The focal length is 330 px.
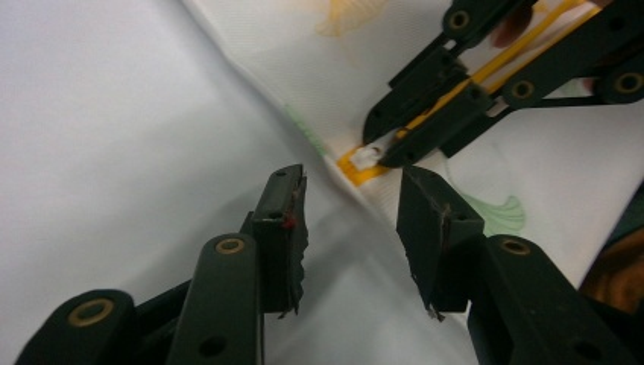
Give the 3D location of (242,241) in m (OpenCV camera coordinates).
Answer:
(-0.018, 0.013, 0.072)

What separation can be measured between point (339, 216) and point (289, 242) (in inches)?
2.34

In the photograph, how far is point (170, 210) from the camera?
0.398ft

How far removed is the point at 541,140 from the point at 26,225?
0.23 meters

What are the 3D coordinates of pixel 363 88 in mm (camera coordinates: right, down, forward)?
(20, -45, 160)

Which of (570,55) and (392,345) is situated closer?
(570,55)

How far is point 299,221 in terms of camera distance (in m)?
0.09

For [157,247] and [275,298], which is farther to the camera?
[157,247]

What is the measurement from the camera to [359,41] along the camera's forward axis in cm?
17.0

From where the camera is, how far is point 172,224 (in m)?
0.12

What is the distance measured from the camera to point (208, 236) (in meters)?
0.12

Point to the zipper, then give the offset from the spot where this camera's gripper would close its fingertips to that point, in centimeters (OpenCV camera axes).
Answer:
[357,168], offset (0.5, -1.4, 2.5)

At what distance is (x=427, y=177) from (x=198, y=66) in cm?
11.3

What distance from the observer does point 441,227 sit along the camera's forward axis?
71 millimetres

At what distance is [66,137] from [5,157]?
19 millimetres

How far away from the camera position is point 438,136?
4.70 inches

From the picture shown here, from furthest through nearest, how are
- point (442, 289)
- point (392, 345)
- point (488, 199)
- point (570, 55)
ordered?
point (488, 199)
point (392, 345)
point (570, 55)
point (442, 289)

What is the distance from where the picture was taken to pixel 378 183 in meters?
0.14
